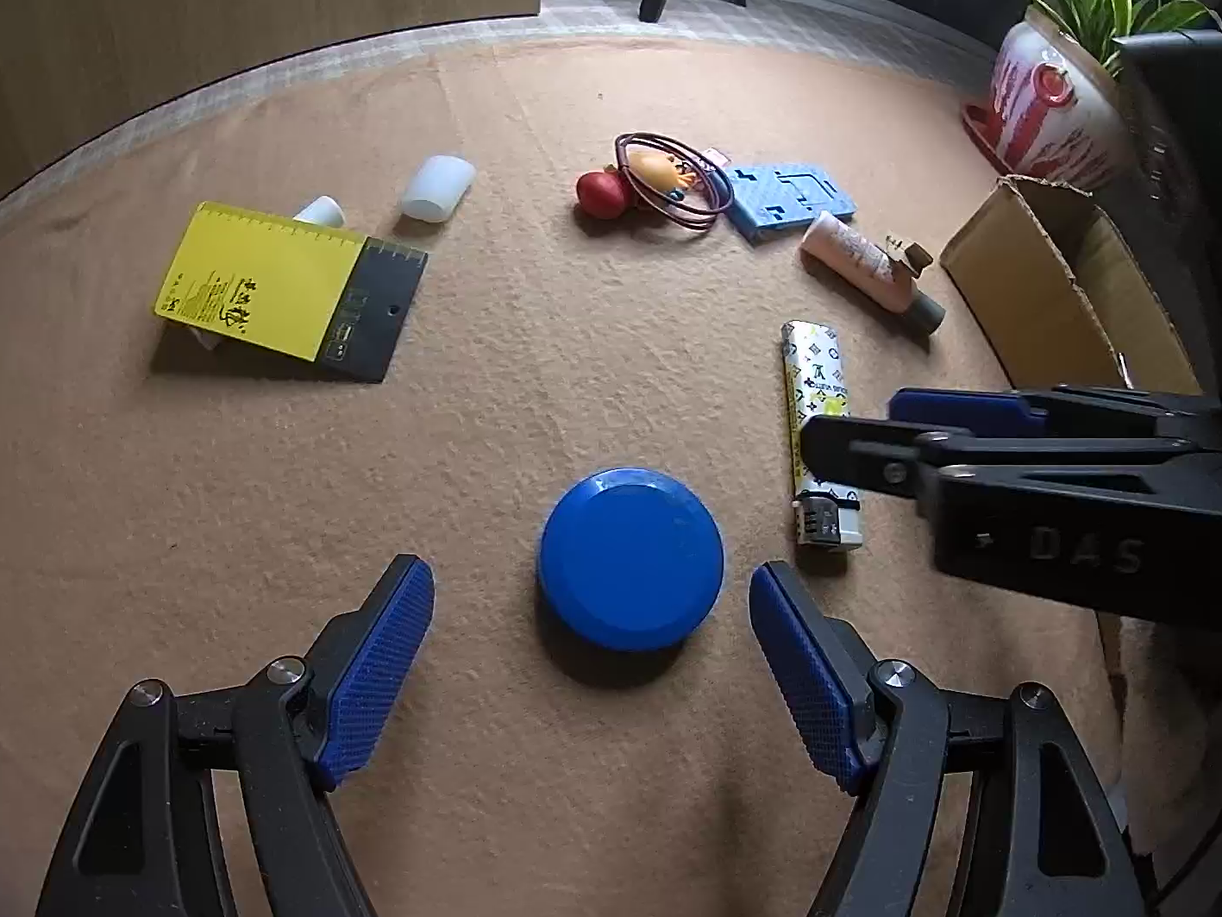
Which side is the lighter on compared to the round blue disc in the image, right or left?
Right
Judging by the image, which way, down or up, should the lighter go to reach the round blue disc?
Down
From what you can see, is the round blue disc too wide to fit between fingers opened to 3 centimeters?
Yes
